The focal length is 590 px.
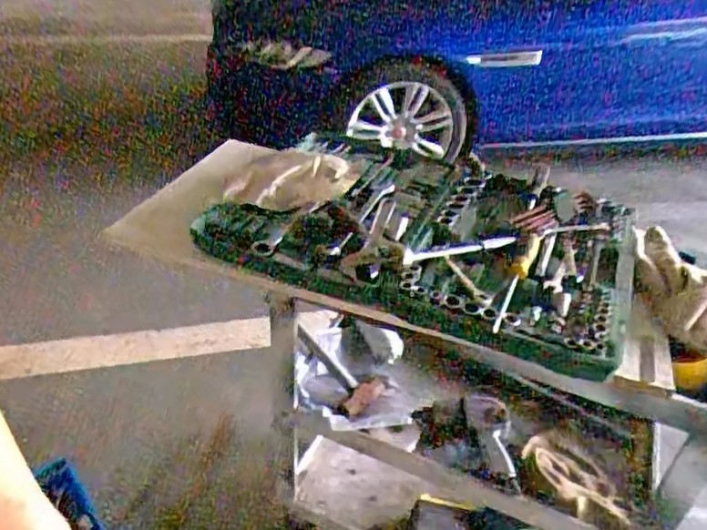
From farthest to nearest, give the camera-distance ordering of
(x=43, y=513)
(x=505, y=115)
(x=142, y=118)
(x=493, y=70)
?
(x=505, y=115)
(x=493, y=70)
(x=142, y=118)
(x=43, y=513)

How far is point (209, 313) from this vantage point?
6.389 feet

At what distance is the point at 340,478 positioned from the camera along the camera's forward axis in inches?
56.00

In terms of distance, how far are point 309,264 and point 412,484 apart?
0.718 m

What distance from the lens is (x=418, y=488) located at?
4.415 ft

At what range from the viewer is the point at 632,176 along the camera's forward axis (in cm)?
226.0

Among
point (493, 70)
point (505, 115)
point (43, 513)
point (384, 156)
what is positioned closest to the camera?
point (43, 513)

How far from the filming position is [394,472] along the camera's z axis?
1.374 m

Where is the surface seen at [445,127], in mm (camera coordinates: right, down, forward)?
(357, -532, 2268)

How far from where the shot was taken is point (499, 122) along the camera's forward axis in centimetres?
224.3

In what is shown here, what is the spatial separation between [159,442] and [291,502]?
383 mm

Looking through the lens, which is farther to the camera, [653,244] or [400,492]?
[400,492]

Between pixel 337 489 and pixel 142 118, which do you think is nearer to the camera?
pixel 142 118

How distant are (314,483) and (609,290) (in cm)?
88.6

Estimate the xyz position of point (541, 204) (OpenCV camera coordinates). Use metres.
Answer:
(0.296, -0.095, 0.923)

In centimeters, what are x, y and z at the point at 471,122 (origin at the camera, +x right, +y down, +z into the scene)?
(44.3, -53.5, 220.7)

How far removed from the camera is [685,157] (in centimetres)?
212.6

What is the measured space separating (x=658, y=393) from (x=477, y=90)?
143.4 cm

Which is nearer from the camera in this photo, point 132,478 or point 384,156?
point 384,156

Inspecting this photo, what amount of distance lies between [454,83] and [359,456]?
129.3cm

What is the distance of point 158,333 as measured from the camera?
76.37 inches

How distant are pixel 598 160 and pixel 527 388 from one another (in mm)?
1336

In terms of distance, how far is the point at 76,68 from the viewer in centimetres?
85.1
